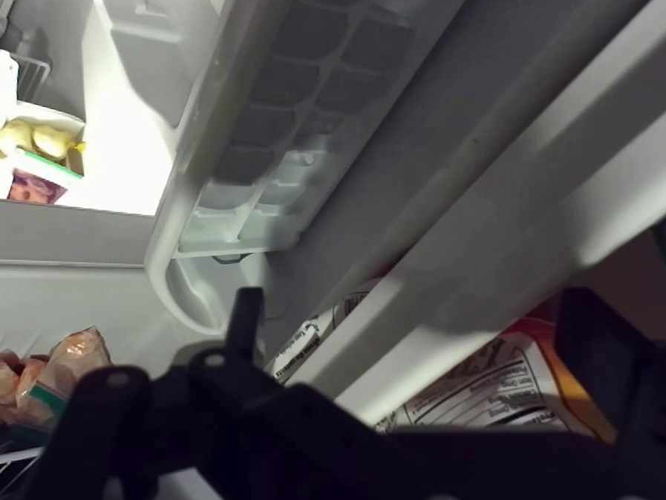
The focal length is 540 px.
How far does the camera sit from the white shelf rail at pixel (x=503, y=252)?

about 150 mm

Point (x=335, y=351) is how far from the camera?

about 230 mm

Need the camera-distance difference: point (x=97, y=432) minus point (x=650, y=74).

about -31 mm

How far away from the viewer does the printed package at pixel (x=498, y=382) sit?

about 188 mm

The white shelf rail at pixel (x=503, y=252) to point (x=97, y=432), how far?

about 109 mm

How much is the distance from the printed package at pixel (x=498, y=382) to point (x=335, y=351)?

about 70 mm

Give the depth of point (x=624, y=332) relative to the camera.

about 134 mm

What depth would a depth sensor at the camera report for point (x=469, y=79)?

about 381 mm

